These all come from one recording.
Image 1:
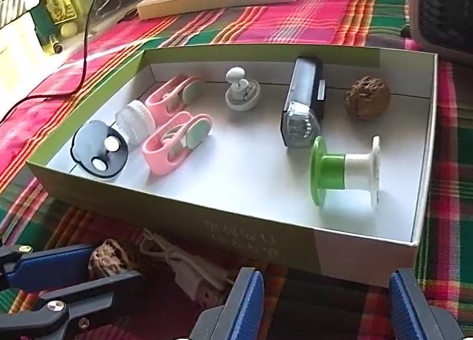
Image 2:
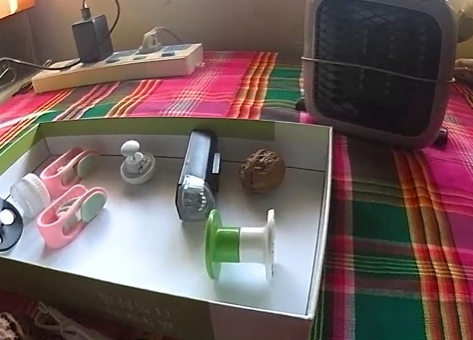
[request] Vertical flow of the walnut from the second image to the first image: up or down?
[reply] up
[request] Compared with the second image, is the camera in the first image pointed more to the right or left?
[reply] left
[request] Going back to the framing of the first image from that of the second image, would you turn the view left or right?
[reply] left
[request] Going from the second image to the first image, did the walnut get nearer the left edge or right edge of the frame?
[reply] right edge
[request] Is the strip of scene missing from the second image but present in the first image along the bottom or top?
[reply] bottom
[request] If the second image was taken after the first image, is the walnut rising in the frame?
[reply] no
